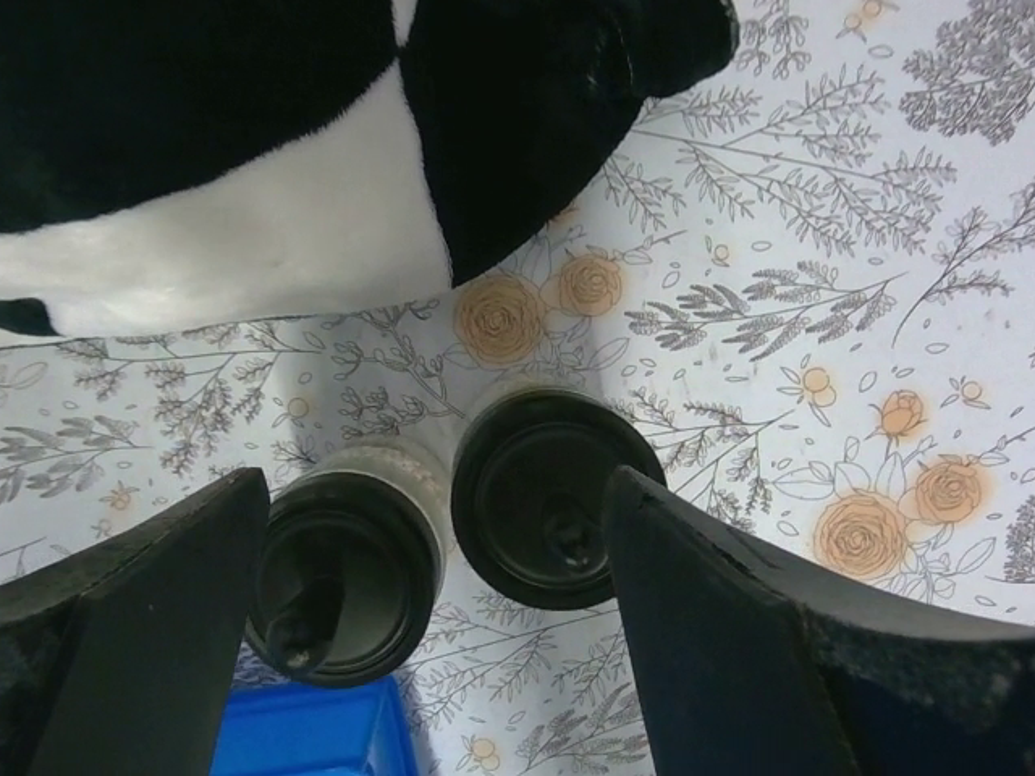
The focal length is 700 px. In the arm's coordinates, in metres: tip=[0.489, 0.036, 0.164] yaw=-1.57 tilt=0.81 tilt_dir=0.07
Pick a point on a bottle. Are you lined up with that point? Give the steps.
Bottle: at (545, 443)
Going straight down, the gripper lands at: (461, 414)
Error right in the image ≈ 0.028 m
Error up in the image ≈ 0.002 m
Image right, in the arm's axes = (cos(yaw), sin(yaw)) = (cos(-1.57), sin(-1.57)) = (0.001, -1.000)
Image up, in the arm's axes = (-sin(yaw), cos(yaw)) = (1.000, 0.001)
Move = error right × image right + error up × image up = 0.028 × (0.001, -1.000) + 0.002 × (1.000, 0.001) = (0.002, -0.028) m
Target = tip + move = (0.489, 0.036) + (0.002, -0.028) = (0.491, 0.008) m
Length of the move = √(0.002² + (-0.028)²) = 0.028 m
Lined up (within 0.02 m)? 0.028 ≥ 0.02, so no
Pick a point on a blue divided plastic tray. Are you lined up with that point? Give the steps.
Blue divided plastic tray: at (298, 731)
Going straight down, the gripper lands at: (461, 414)
Error right in the image ≈ -0.062 m
Error up in the image ≈ -0.121 m
Image right, in the arm's axes = (cos(yaw), sin(yaw)) = (cos(-1.57), sin(-1.57)) = (0.001, -1.000)
Image up, in the arm's axes = (-sin(yaw), cos(yaw)) = (1.000, 0.001)
Move = error right × image right + error up × image up = -0.062 × (0.001, -1.000) + (-0.121) × (1.000, 0.001) = (-0.121, 0.062) m
Target = tip + move = (0.489, 0.036) + (-0.121, 0.062) = (0.368, 0.098) m
Length of the move = √((-0.121)² + 0.062²) = 0.136 m
Lined up (within 0.02 m)? 0.136 ≥ 0.02, so no
